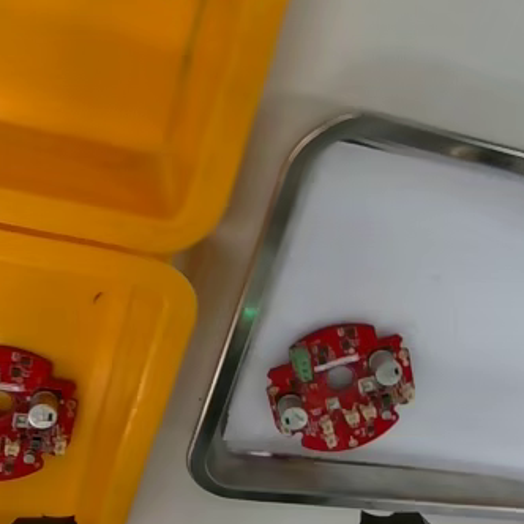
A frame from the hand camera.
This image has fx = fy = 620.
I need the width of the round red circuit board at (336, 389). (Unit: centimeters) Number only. 9.1
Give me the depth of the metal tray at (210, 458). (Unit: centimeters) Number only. 38.5
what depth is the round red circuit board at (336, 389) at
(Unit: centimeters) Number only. 39.0
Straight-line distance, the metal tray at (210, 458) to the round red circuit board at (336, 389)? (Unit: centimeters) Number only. 9.0
